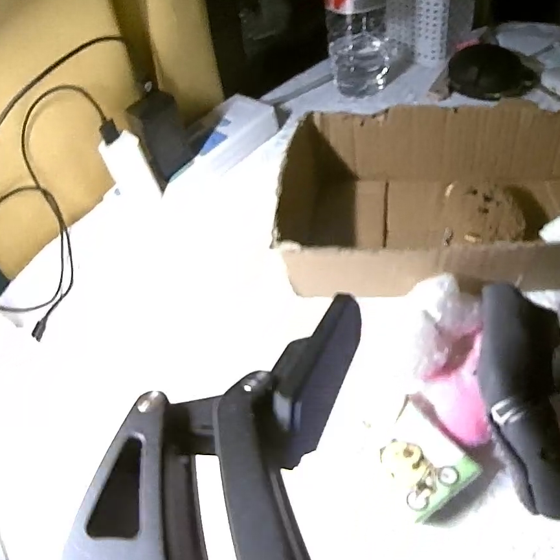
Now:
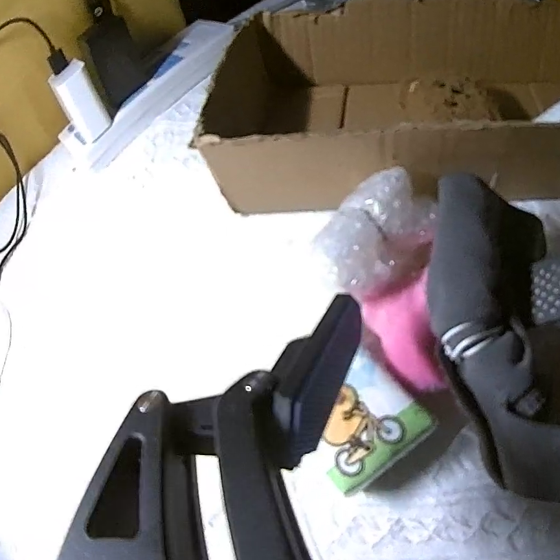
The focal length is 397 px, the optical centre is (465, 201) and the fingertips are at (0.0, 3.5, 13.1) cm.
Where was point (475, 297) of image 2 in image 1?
[516, 378]
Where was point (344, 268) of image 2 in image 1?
[412, 357]
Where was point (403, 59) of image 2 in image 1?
[437, 160]
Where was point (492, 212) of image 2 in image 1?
[525, 315]
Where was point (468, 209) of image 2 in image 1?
[507, 313]
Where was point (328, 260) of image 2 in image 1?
[398, 350]
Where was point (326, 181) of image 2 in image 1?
[385, 279]
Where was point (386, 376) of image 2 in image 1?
[441, 435]
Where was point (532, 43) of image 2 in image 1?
[548, 145]
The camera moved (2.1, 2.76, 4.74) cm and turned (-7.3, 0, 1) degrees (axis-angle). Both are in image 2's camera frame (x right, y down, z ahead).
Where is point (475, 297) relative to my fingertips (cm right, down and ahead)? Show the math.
Same point in image 1: (516, 378)
Lens distortion: too large to triangulate
Estimated depth ≈ 12.3 cm
Right of the camera = (x - centre x) × depth / focal length = (475 - 465) × 12.3 / 397 = 0.3 cm
Down from the camera = (y - centre y) × depth / focal length = (297 - 201) × 12.3 / 397 = 3.0 cm
From the fingertips = (right, down, depth) - fingertips = (0.3, 3.0, 12.3) - (0.0, 3.5, 13.1) = (0.3, -0.5, -0.8) cm
If I closed now, would that point be between the fingertips? yes
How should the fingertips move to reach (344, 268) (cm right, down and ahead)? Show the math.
Same point in image 1: (412, 357)
Lens distortion: small
Without the rotation = (412, 357) rotated by (7.3, 0, -1) degrees = (416, 302)
Shift in x = 416 - 344 = 72 px
Pixels from centre = 416 - 465 = -49 px
Depth = (focal length × move right - pixels from centre × move ahead) / shift = (397 × 2.1 - (-49) × 4.74) / 72 = (833.7 - (-232.26)) / 72 = 1065.96 / 72 = 14.8 cm
Right of the camera ≈ -4.7 cm
Down from the camera ≈ 2.6 cm
From the fingertips = (right, down, depth) - fingertips = (-4.7, 2.6, 14.8) - (0.0, 3.5, 13.1) = (-4.7, -0.9, 1.7) cm
If I closed now, would that point be between the fingertips? no
